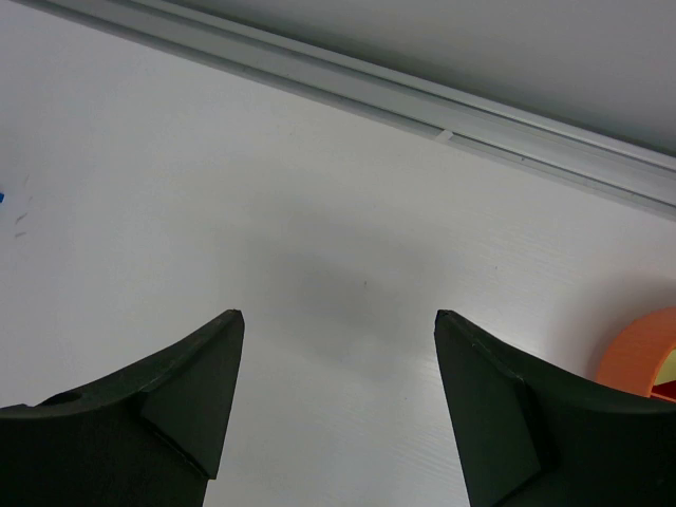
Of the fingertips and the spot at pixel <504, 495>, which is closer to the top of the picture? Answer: the fingertips
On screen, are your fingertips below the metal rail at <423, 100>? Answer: yes
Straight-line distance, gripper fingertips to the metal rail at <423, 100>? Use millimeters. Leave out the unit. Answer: 314
